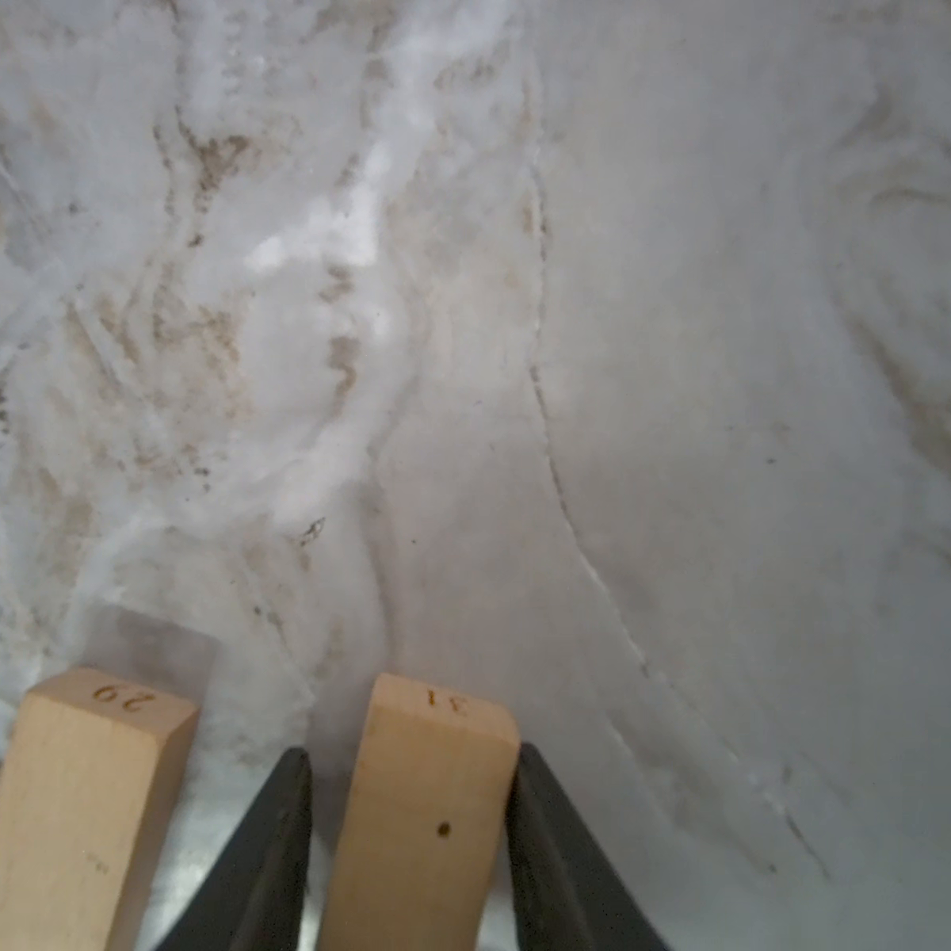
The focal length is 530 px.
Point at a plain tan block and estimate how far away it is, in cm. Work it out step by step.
Pixel: (433, 774)
Endpoints: (346, 810), (498, 845)
Size in pixels = √((498 − 346)² + (845 − 810)²) = 156 px
Real size ≈ 2.4 cm
Distance from the camera = focal length × real size / size in pixels = 530 × 2.4 / 156 = 8.2 cm
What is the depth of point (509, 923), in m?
0.096
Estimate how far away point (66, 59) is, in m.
0.107
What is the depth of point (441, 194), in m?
0.104
